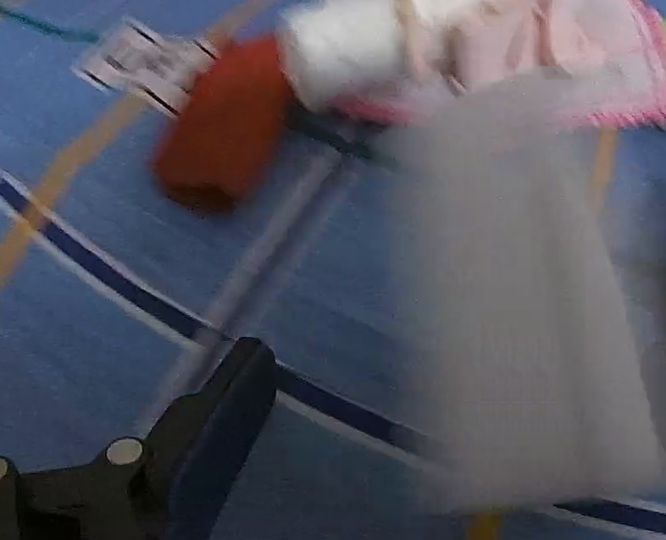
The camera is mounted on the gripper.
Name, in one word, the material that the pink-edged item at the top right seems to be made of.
Fabric

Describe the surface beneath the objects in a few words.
A blue floor with painted lines

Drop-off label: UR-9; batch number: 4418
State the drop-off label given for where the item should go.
The drop-off label is UR-9.

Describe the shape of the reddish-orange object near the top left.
Roughly cylindrical

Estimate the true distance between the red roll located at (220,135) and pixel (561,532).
I'd say 15.1 centimetres.

